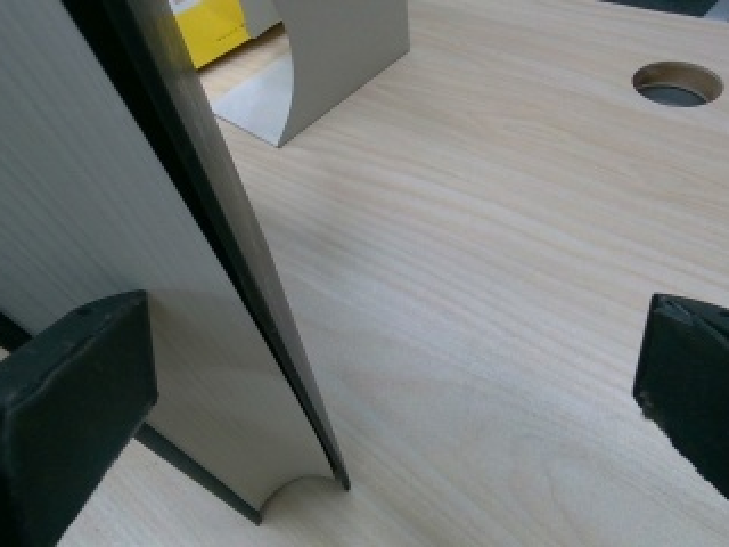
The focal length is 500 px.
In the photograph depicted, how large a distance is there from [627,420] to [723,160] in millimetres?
166

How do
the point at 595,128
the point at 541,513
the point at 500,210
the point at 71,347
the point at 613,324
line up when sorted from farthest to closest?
the point at 595,128 → the point at 500,210 → the point at 613,324 → the point at 541,513 → the point at 71,347

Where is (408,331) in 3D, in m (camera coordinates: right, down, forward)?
(0.020, 0.027, 0.229)

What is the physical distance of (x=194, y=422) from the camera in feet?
0.399

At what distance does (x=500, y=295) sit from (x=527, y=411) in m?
0.057

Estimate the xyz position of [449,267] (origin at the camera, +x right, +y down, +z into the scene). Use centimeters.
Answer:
(4.2, -0.3, 24.8)

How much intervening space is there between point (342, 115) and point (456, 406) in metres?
0.213

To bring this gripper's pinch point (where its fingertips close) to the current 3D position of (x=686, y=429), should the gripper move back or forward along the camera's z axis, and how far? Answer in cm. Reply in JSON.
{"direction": "back", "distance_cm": 3.5}

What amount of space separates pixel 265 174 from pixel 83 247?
23.9 centimetres

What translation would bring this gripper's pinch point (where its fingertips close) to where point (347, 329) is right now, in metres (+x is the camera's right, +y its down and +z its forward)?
(-0.013, 0.018, 0.121)

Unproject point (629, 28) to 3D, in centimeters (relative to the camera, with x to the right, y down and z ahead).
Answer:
(18.8, -17.4, 35.6)

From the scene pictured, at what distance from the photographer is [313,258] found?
262mm

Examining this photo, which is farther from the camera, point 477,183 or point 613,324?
point 477,183

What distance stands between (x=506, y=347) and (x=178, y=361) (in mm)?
157

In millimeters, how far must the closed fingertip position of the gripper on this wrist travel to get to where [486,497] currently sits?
110

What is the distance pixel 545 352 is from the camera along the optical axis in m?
0.216

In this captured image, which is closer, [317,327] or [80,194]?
[80,194]

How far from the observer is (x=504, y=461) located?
191 mm

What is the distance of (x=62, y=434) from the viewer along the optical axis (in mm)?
60

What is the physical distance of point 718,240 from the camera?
240 mm

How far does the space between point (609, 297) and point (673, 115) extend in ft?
0.467

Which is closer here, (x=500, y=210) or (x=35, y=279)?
(x=35, y=279)

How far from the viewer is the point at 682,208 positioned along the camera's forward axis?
25.4cm

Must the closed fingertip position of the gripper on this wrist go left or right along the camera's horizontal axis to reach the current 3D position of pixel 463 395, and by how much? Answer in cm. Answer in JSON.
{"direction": "right", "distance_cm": 3.6}

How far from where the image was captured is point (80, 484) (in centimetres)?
6.3

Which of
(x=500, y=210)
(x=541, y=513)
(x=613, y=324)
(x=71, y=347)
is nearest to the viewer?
(x=71, y=347)

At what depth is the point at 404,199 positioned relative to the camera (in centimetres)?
28.0
